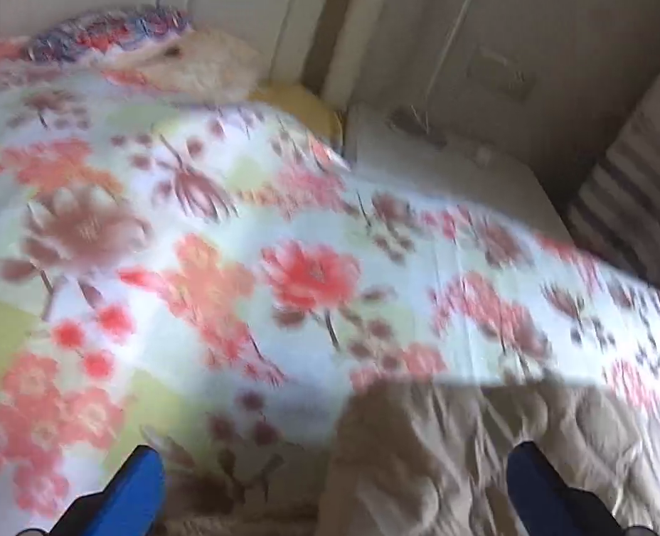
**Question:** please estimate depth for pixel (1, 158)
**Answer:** Maybe 24 centimeters.

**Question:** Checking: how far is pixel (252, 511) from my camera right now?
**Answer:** 19 centimeters, roughly.

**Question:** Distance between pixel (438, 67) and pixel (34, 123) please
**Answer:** The distance is about 94 centimeters.

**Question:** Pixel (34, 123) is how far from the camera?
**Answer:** Close to 28 centimeters.

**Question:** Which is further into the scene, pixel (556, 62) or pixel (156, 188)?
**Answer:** Pixel (556, 62), I'd say.

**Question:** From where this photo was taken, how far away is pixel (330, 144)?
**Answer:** Close to 87 centimeters.

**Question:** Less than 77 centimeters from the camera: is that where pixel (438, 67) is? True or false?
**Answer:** false

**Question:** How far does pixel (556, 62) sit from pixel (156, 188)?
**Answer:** roughly 107 centimeters

